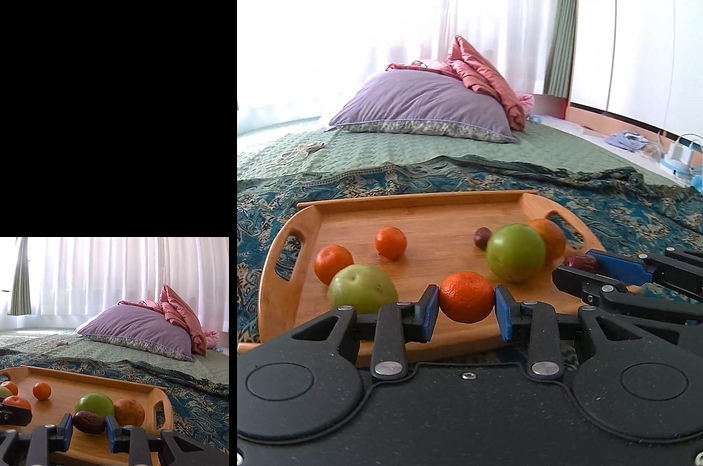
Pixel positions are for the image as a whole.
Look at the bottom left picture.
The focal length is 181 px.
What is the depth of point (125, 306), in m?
1.076
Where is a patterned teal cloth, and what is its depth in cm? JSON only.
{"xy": [224, 413], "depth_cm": 30.8}
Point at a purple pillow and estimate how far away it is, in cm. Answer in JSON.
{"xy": [140, 334], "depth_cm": 90.1}
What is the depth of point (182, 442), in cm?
7.6
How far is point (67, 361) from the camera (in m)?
0.577
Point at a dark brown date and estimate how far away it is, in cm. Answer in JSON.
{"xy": [89, 422], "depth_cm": 13.8}
